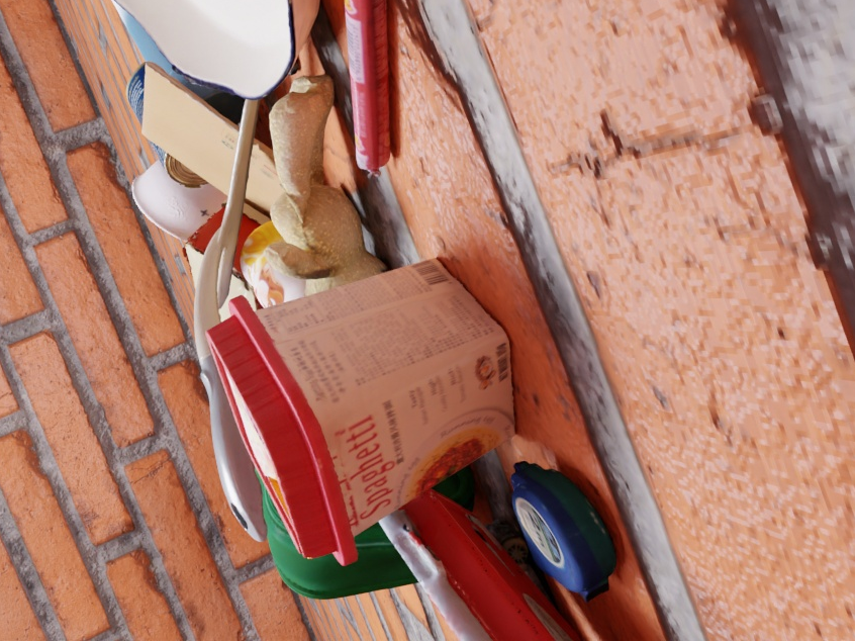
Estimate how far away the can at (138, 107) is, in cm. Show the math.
Edge pixels: (133, 74), (195, 187)
Actual size ≈ 12.1 cm
Size in the image = √((195 − 133)² + (187 − 74)²) = 129 px
Focal length ≈ 930 px
Distance = focal length × actual size / size in the image = 930 × 12.1 / 129 = 87.2 cm
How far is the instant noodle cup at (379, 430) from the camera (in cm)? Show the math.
Edge pixels: (236, 298), (349, 564)
Actual size ≈ 14.4 cm
Size in the image = √((349 − 236)² + (564 − 298)²) = 289 px
Distance = focal length × actual size / size in the image = 930 × 14.4 / 289 = 46.3 cm
